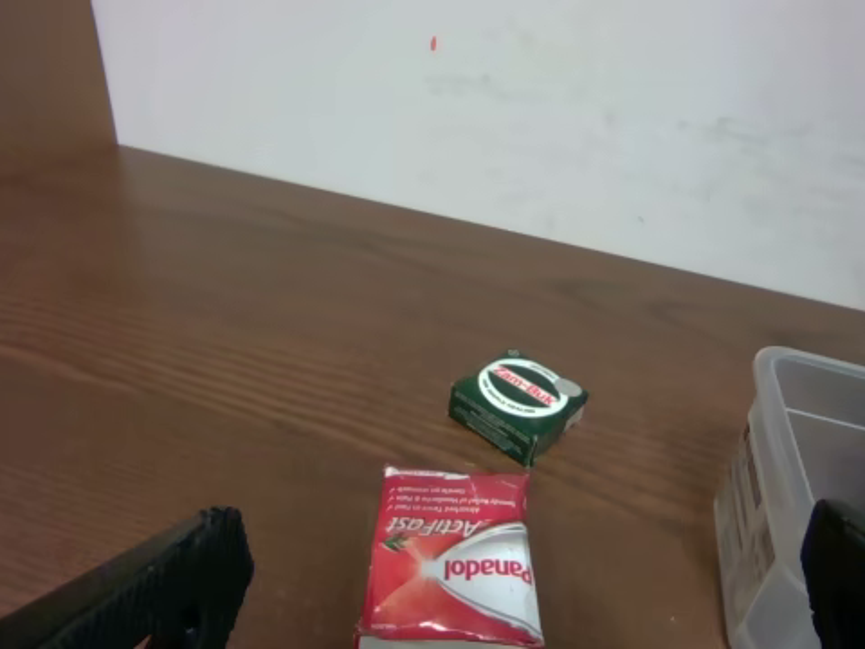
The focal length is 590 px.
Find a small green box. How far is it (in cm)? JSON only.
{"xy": [518, 402], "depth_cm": 34.4}
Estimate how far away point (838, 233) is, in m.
0.566
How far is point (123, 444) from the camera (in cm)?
30.5
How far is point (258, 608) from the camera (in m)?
0.244
